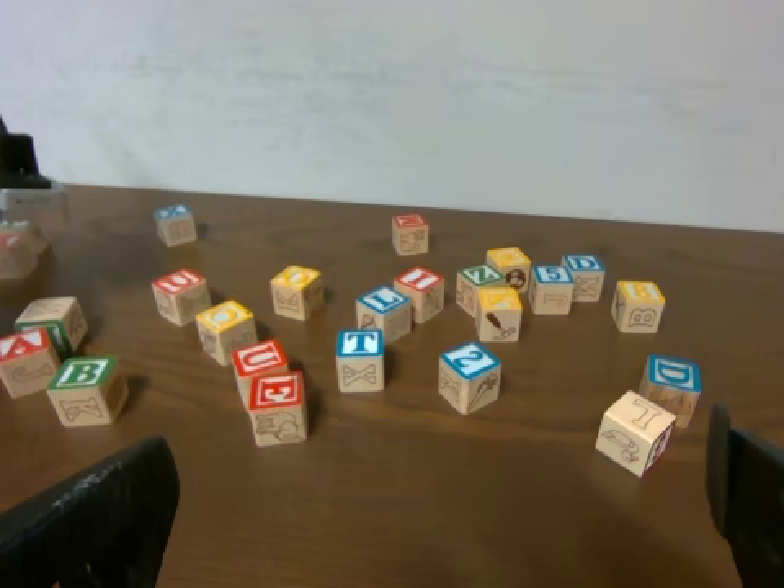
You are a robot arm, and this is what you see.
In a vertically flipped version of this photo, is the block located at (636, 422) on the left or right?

Right.

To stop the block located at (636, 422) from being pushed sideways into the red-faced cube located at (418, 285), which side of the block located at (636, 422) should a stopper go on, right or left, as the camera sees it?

Left.

